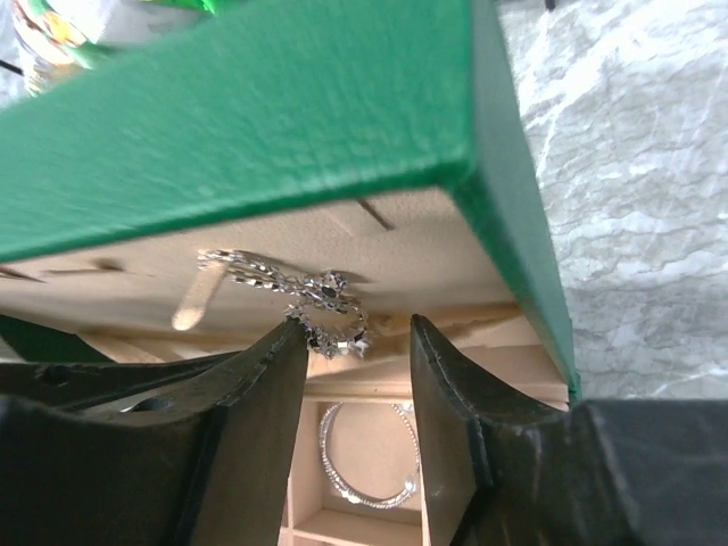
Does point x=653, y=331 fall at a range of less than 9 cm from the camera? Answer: no
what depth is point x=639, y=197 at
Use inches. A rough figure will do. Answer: 9 in
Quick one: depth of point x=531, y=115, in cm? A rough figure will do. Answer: 25 cm
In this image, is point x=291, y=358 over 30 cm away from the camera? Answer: no
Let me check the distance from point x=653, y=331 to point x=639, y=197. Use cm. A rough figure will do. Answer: 7 cm
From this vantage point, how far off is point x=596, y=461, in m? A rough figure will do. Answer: 0.03 m
